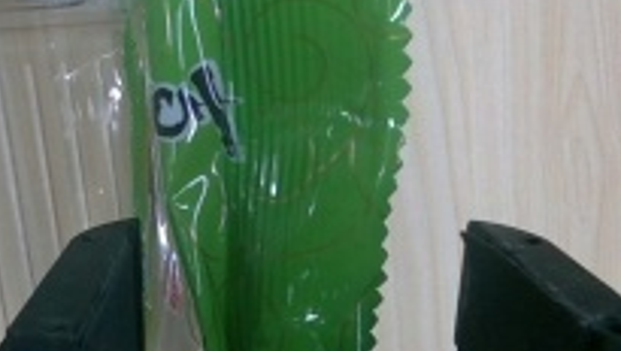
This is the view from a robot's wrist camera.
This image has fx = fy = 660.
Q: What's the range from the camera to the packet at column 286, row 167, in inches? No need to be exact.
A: 3 in
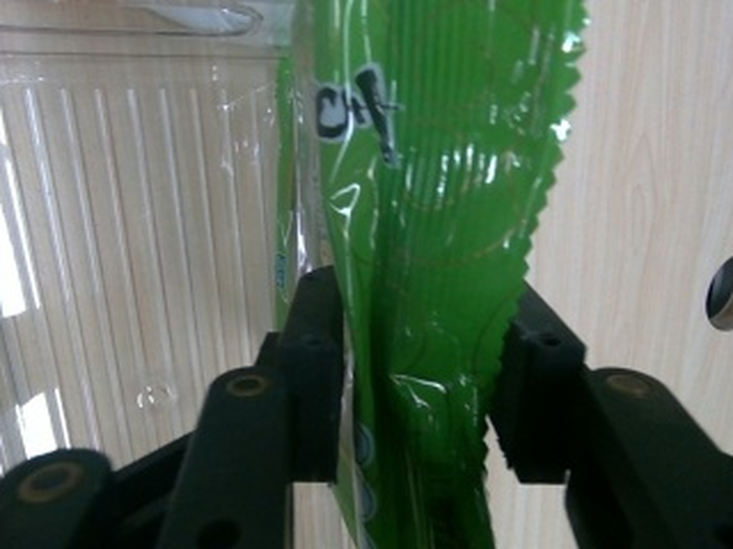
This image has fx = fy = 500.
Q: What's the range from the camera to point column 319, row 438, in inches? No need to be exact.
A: 3 in
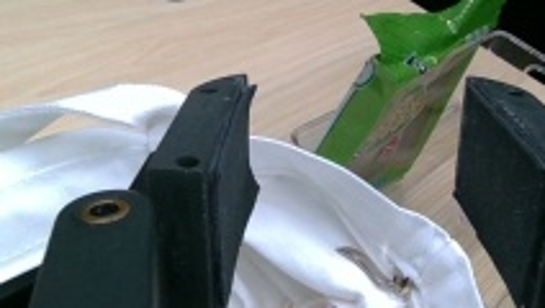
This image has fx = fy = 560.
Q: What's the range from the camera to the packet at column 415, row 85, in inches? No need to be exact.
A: 10 in
